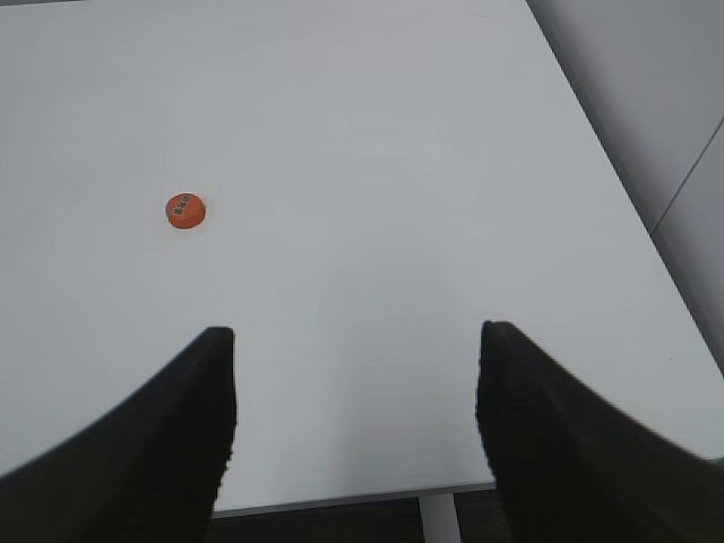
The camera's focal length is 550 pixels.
According to the wrist camera, the white leg sits relative to the claw's center line at twenty-four centimetres down.
